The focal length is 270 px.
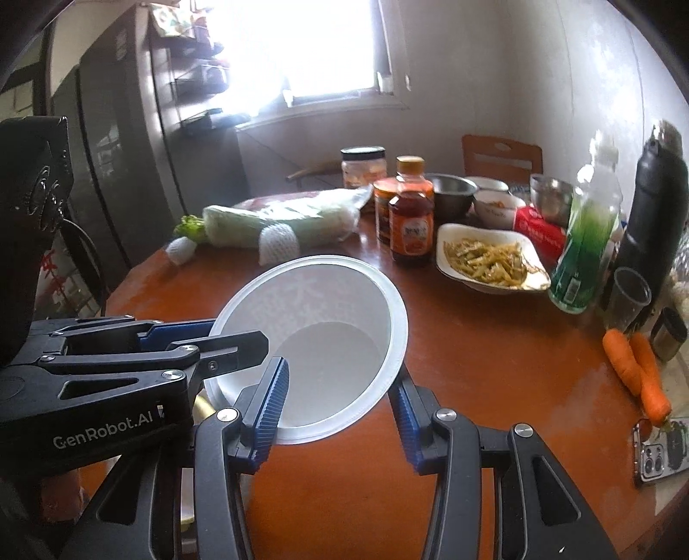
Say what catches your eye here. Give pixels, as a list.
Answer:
- drink bottle (585, 241)

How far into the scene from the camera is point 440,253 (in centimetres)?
34.9

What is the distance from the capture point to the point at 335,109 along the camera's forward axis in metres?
1.101

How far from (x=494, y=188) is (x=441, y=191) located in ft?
0.422

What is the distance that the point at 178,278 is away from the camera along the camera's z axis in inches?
17.08

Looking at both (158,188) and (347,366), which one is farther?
(158,188)

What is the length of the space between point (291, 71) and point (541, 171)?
4.498ft

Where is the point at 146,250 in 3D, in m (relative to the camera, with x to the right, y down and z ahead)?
(-0.885, -0.202, 0.966)

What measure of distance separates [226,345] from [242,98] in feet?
5.227

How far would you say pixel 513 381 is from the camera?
20.7cm

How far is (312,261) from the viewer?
0.530ft

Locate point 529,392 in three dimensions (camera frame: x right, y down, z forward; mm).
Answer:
(180, 93, 194)

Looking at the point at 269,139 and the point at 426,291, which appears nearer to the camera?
the point at 426,291

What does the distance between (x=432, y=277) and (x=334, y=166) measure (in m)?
1.085

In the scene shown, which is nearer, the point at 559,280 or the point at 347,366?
the point at 347,366

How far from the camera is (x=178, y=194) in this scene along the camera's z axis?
0.850m

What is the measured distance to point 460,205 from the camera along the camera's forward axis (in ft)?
1.525

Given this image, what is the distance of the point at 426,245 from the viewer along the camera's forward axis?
354 mm
